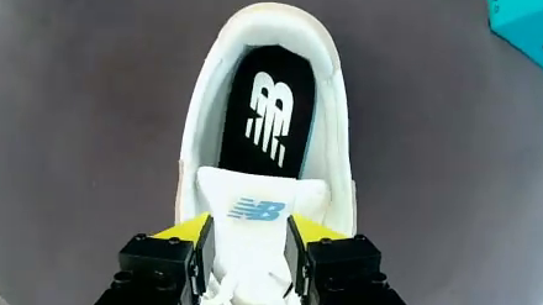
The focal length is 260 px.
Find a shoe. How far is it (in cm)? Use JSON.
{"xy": [264, 142], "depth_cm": 17.3}
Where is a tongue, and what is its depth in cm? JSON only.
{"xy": [251, 205], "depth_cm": 11.8}
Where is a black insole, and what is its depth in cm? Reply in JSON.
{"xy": [273, 88], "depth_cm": 17.0}
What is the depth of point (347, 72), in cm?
21.1
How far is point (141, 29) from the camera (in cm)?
21.9
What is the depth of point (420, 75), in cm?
20.7
